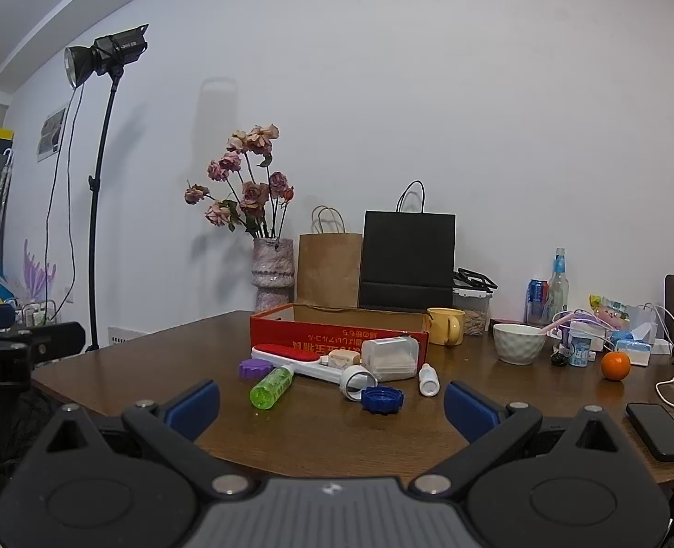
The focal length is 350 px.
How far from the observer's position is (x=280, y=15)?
112.2cm

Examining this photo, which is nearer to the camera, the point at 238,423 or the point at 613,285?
the point at 238,423

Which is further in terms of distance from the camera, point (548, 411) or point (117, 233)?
point (117, 233)

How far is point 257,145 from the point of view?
2.666 feet

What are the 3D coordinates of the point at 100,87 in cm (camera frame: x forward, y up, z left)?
(140.4, 110.1, 133.0)

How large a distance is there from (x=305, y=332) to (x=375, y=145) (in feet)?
2.307

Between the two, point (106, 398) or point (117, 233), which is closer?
point (106, 398)

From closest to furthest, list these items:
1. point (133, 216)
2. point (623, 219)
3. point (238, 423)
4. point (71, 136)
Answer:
1. point (238, 423)
2. point (623, 219)
3. point (133, 216)
4. point (71, 136)

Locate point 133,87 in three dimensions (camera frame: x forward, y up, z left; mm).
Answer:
(1327, 962, 1010)

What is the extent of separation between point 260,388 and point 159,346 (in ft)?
1.165

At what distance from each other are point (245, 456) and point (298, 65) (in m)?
1.255

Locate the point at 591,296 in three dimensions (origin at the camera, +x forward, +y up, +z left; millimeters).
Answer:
(832, -50, -768)

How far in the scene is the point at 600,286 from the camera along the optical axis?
87.0cm

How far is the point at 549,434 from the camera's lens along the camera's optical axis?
7.2 centimetres

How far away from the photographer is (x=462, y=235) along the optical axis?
0.991m

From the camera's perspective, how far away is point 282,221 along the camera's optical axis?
1.131 m

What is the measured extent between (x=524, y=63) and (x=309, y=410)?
1242 millimetres

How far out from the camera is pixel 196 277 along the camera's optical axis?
1.234 metres

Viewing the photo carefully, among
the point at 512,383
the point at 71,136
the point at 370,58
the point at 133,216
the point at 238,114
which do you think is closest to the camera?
the point at 512,383

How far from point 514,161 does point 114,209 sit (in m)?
1.639

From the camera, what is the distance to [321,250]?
104.9 cm

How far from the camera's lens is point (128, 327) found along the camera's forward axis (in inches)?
52.89

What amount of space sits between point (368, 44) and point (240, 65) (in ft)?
1.669
